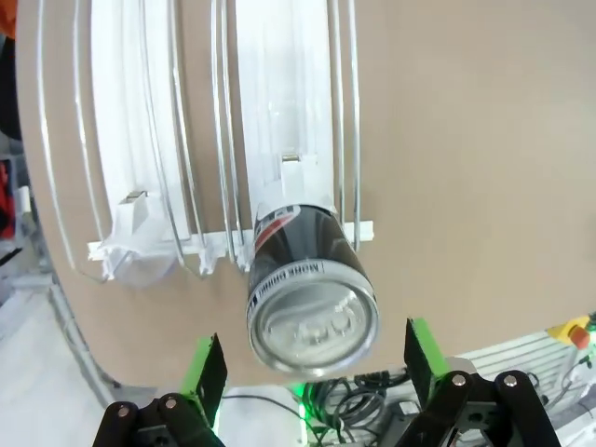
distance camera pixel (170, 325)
30.1 centimeters
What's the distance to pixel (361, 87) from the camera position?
23.1 centimeters
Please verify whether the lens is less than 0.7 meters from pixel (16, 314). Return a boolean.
false
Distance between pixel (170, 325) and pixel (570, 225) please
44.4 centimeters
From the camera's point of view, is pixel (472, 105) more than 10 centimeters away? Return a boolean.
true
